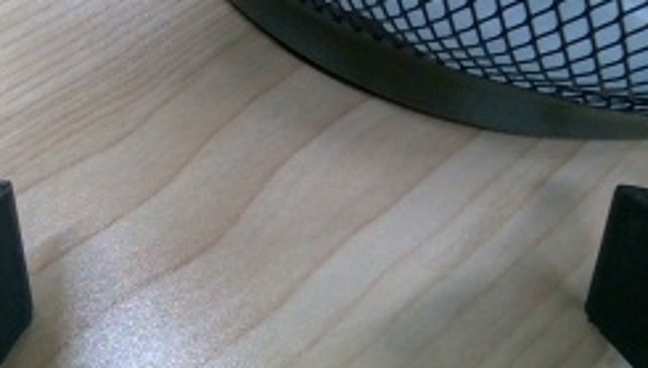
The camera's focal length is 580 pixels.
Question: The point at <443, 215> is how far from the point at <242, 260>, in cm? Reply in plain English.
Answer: About 4.5 centimetres.

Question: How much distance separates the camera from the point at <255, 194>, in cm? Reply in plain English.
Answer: Somewhere near 12.8 centimetres.

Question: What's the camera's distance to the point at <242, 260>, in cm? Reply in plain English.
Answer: It's 12.1 centimetres away.

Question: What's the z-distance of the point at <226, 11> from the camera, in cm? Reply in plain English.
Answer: About 14.8 centimetres.

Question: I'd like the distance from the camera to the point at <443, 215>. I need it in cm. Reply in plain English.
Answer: Roughly 13.0 centimetres.

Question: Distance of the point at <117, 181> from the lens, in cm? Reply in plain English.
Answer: It's 12.6 centimetres away.

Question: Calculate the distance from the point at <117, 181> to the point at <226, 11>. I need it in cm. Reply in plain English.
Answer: That's roughly 5.3 centimetres.

